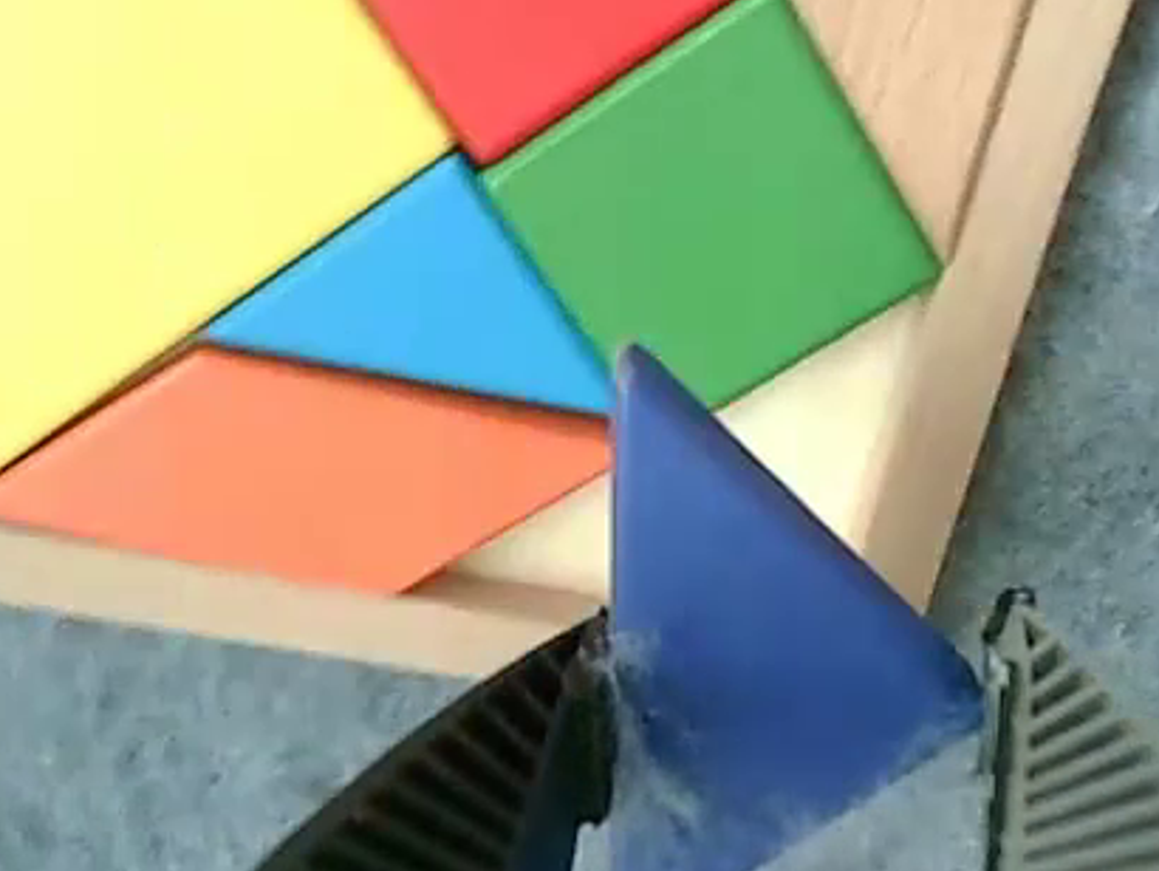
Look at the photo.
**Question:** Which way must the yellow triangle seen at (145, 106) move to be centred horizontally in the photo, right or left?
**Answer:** right

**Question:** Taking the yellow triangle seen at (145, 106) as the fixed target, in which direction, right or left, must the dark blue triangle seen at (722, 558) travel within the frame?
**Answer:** left

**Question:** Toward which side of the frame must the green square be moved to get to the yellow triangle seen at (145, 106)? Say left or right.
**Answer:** left

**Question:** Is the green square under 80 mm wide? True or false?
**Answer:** true

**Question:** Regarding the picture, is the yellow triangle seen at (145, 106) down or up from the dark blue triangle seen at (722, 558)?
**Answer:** up

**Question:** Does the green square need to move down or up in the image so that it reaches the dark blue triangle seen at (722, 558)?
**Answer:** down

